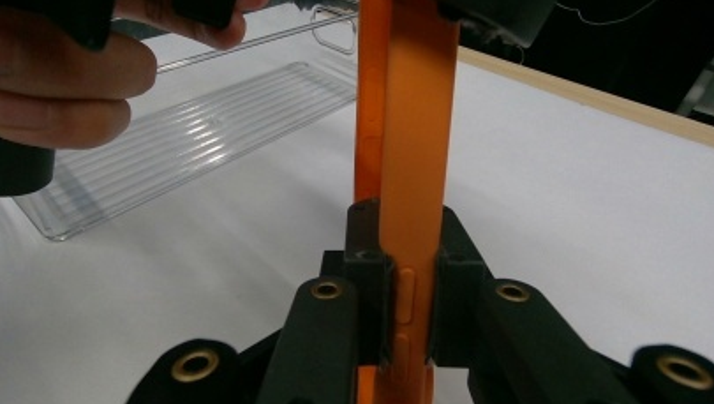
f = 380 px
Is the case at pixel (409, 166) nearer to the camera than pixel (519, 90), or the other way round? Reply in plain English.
The case at pixel (409, 166) sits closer.
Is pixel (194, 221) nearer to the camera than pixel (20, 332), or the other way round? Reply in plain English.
Pixel (20, 332) sits closer.
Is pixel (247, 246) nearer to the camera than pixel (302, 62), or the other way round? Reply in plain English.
Pixel (247, 246) sits closer.
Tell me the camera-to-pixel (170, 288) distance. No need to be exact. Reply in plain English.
Depth: 190mm.
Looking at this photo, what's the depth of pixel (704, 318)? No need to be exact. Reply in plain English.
It's roughly 179mm from the lens.
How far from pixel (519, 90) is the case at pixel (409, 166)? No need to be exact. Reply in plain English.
I'd say 331mm.
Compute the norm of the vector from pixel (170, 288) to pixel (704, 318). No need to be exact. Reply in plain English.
I get 258mm.
